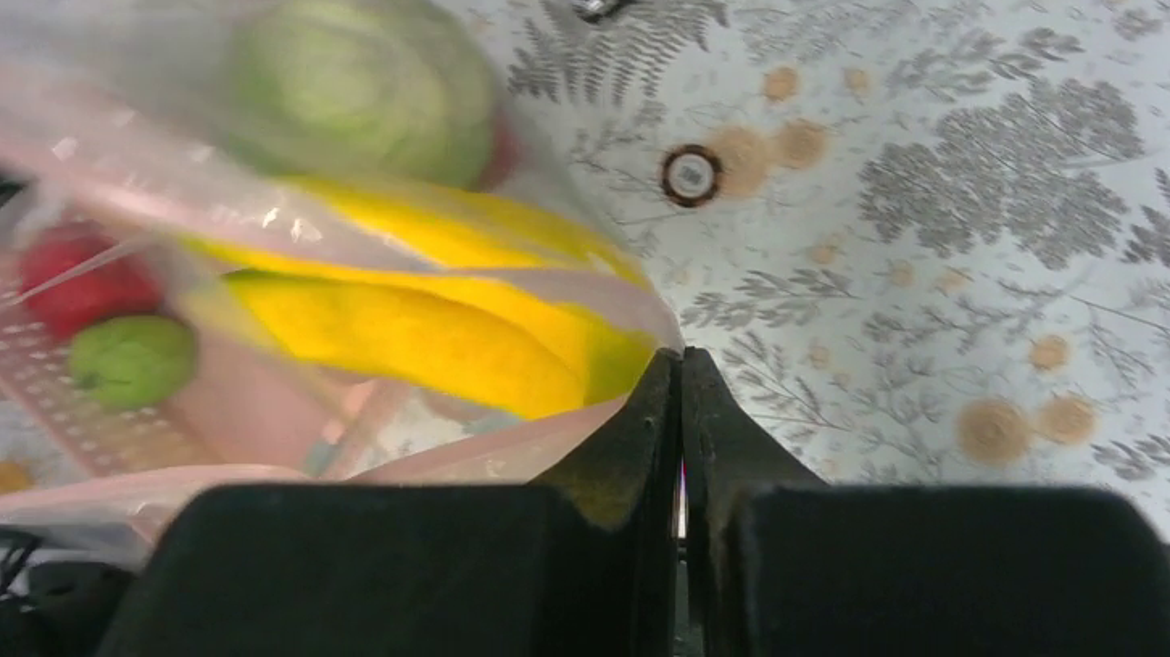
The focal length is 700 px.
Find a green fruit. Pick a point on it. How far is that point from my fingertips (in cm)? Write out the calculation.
Where the fingertips would meet: at (682, 364), depth ≈ 14.9 cm
Green fruit: at (131, 355), depth ≈ 48.0 cm
Ahead = object depth − fingertip depth = 48.0 − 14.9 = 33.1 cm
Right of the fingertips ≈ -38.6 cm
Down from the fingertips ≈ 3.5 cm
Total distance = √(ahead² + right² + down²) = √(33.1² + (-38.6)² + 3.5²) = 51.0 cm
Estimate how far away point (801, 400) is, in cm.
42.7
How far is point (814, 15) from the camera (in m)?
0.42
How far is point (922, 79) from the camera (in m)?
0.41
